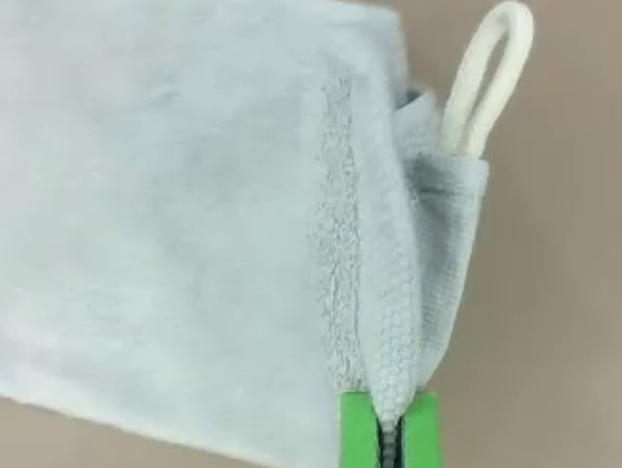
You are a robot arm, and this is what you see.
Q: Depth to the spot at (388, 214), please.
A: 5.1 inches.
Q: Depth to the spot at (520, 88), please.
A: 10.2 inches.
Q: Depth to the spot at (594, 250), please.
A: 10.7 inches.
